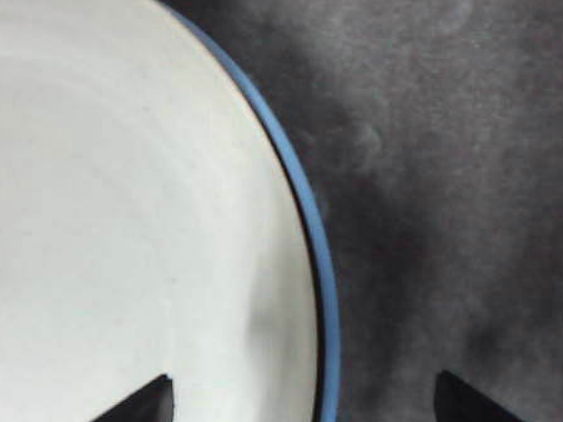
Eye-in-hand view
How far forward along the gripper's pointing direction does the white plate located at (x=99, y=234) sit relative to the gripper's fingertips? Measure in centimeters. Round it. 5 centimeters.
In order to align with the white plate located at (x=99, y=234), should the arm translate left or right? Left.
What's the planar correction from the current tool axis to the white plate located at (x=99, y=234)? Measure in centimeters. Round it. 6 centimeters to the left and 2 centimeters up.
